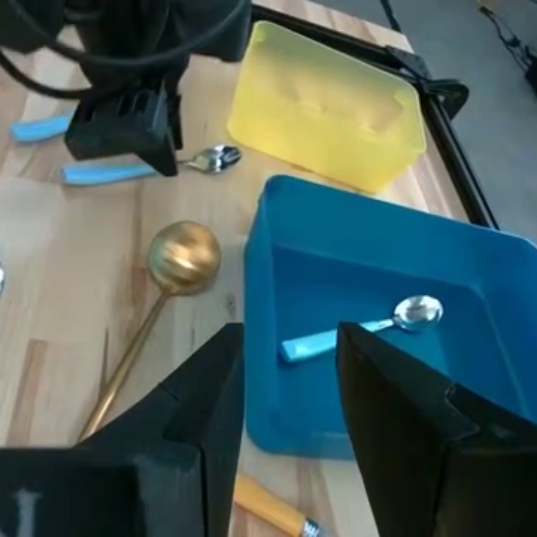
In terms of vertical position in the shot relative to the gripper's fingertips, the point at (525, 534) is further down.
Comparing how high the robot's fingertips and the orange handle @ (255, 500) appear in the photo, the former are higher.
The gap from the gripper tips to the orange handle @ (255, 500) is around 7.7 inches.
